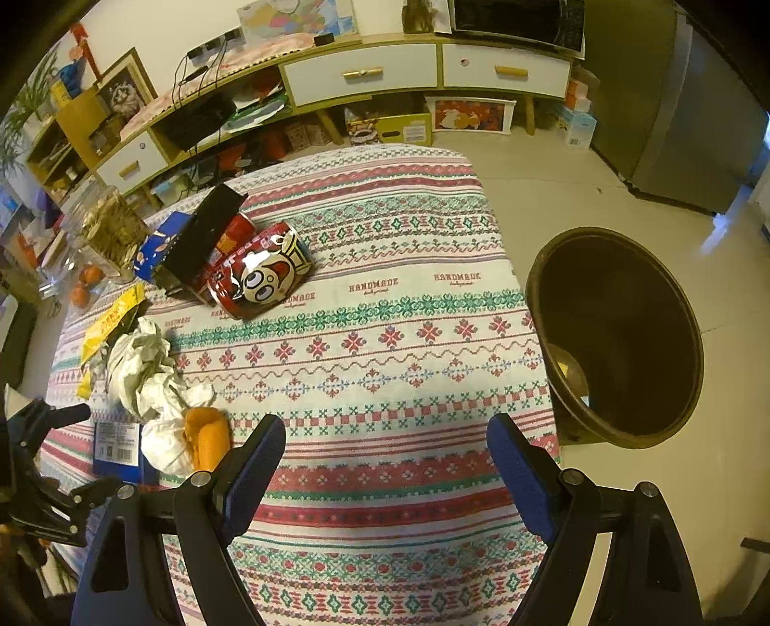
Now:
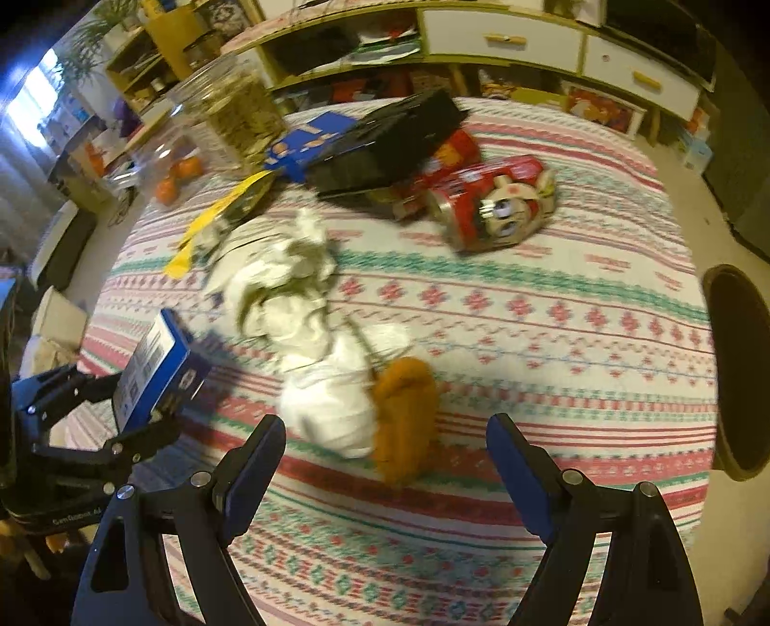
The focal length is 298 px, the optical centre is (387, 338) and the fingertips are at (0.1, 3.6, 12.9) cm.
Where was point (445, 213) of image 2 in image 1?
[214, 297]
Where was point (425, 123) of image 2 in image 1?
[206, 223]
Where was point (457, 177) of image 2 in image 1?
[222, 264]
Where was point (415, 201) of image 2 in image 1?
[206, 289]
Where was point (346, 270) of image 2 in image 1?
[181, 350]
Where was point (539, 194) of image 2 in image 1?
[285, 254]
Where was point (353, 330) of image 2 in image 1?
[175, 393]
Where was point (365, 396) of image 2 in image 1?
[175, 436]
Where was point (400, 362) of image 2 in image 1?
[193, 410]
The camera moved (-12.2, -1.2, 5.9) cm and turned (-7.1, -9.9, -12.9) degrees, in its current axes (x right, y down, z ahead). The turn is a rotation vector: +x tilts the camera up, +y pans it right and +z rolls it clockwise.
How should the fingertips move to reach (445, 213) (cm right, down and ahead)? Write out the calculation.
Match in image 1: (214, 297)
Lens distortion: too large to triangulate
Depth by eye ≈ 16.2 cm
Right of the camera ≈ 3.4 cm
Down from the camera ≈ -7.4 cm
Offset = (right, down, depth) − fingertips = (3.4, -7.4, 16.2) − (0.1, 3.6, 12.9) = (3.3, -11.0, 3.3) cm
Between the fingers? no
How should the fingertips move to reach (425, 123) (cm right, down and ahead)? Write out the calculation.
Match in image 1: (206, 223)
Lens distortion: too large to triangulate
Depth by eye ≈ 16.1 cm
Right of the camera ≈ 2.6 cm
Down from the camera ≈ -14.5 cm
Offset = (right, down, depth) − fingertips = (2.6, -14.5, 16.1) − (0.1, 3.6, 12.9) = (2.5, -18.1, 3.2) cm
Between the fingers? no
